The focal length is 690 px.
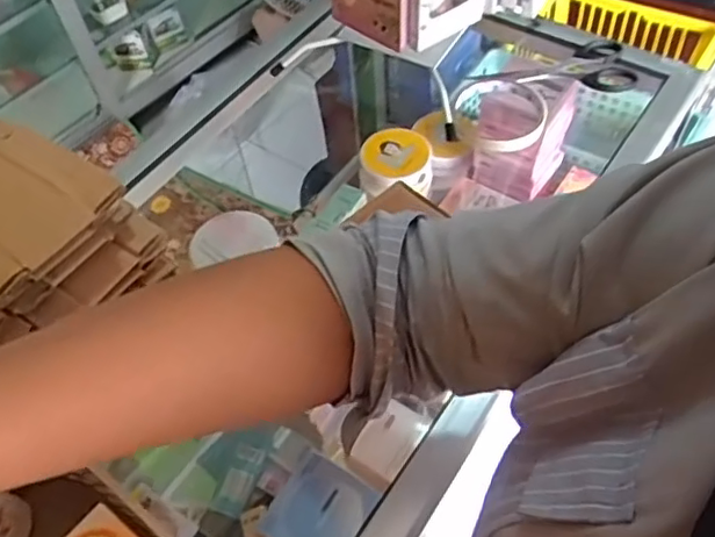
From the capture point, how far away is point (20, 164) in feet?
1.428

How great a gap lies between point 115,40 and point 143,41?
0.087m

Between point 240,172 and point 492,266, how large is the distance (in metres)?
1.835

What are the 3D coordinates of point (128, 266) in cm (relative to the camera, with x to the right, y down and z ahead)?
(-15.2, -0.1, 45.8)

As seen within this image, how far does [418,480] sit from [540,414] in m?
0.228

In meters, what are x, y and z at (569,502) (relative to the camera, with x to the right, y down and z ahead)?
(0.086, 0.095, 0.280)

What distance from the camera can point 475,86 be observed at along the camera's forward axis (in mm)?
627

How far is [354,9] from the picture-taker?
1.808 feet

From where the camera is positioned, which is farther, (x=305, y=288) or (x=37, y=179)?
(x=37, y=179)

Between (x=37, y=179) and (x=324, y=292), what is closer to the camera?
(x=324, y=292)

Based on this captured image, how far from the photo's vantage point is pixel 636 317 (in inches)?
11.23

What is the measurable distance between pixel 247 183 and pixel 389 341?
1.832 m

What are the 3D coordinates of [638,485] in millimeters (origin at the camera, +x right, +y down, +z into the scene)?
(107, 82, 262)

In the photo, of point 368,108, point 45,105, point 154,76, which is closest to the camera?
point 368,108

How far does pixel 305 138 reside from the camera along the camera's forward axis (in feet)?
6.425

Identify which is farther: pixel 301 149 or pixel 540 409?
pixel 301 149

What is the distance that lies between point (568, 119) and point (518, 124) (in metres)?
0.078

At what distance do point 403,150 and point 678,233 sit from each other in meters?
0.535

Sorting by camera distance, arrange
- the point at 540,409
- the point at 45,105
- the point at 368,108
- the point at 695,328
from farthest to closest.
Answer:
the point at 45,105, the point at 368,108, the point at 540,409, the point at 695,328

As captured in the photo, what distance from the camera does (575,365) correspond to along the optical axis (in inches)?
11.83

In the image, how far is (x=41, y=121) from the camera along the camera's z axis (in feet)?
6.197

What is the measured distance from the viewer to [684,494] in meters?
0.247

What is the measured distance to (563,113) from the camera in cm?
72.8
